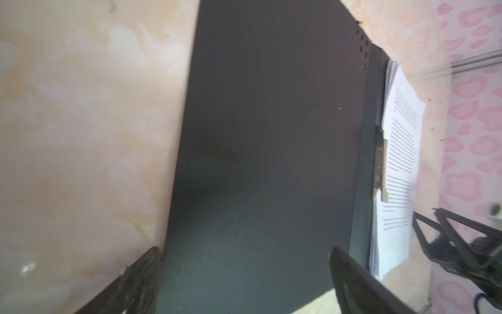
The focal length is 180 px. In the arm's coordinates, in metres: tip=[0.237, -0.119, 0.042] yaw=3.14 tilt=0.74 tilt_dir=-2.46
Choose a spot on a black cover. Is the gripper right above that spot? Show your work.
Black cover: at (274, 179)
Spot straight below the gripper: (217, 236)
Gap right in the picture ≈ 0.051 m
Gap up in the picture ≈ 0.031 m
Picture right, in the arm's axes = (cos(yaw), sin(yaw)) = (cos(3.14), sin(3.14)) = (-1.000, 0.002)
Picture up, in the arm's axes = (-sin(yaw), cos(yaw)) = (-0.002, -1.000)
Move = gap right · picture right + gap up · picture up = 0.051 · (-1.000, 0.002) + 0.031 · (-0.002, -1.000) = (-0.051, -0.031) m
Goal = tip + move = (0.237, -0.119) + (-0.051, -0.031) = (0.186, -0.150) m
Distance to move = √((-0.051)² + (-0.031)²) = 0.060 m
Lined up (within 0.02 m)? 0.060 ≥ 0.02, so no
